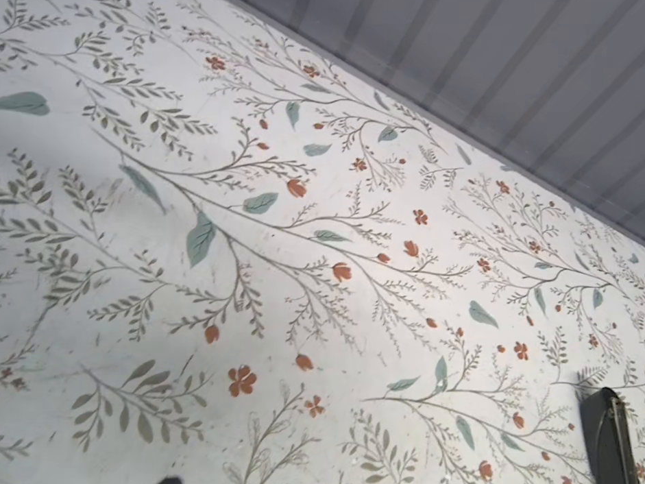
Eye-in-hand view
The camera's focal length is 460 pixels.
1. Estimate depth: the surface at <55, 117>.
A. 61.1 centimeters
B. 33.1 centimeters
B. 33.1 centimeters
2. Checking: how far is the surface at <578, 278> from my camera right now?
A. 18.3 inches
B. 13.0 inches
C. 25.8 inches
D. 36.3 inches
A. 18.3 inches
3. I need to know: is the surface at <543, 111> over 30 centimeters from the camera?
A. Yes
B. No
A. Yes
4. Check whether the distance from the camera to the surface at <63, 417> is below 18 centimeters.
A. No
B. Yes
A. No
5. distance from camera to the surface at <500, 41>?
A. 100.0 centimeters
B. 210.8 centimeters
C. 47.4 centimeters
C. 47.4 centimeters
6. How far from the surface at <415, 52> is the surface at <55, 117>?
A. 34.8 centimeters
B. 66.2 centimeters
A. 34.8 centimeters
